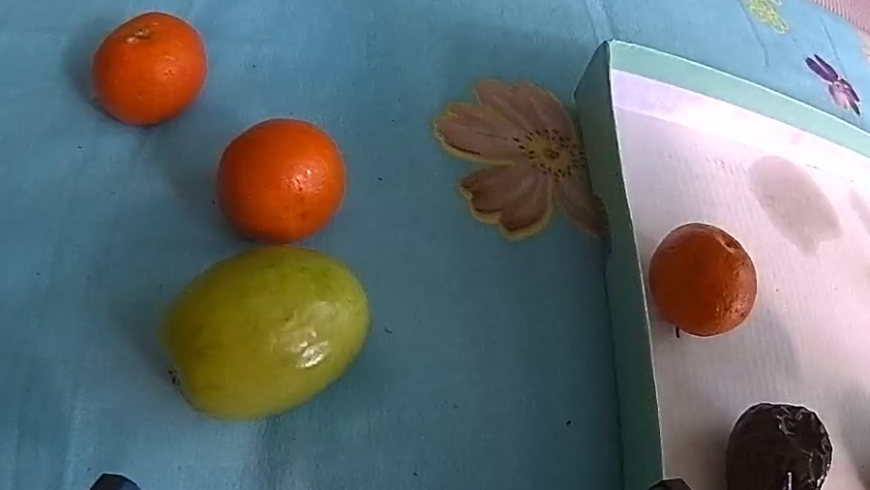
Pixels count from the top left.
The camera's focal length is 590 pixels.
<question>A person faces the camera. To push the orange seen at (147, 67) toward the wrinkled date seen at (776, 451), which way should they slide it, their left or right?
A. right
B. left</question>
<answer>B</answer>
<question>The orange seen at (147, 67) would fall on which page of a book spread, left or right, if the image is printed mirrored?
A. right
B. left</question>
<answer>A</answer>
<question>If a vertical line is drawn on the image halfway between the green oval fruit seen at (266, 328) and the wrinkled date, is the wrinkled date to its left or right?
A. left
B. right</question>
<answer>B</answer>
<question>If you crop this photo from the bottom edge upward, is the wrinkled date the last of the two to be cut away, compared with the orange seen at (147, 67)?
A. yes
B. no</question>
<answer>B</answer>
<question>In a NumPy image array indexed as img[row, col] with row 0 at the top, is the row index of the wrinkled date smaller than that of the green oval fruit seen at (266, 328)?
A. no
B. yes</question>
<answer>A</answer>
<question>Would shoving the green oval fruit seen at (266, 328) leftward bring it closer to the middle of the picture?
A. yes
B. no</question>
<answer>B</answer>
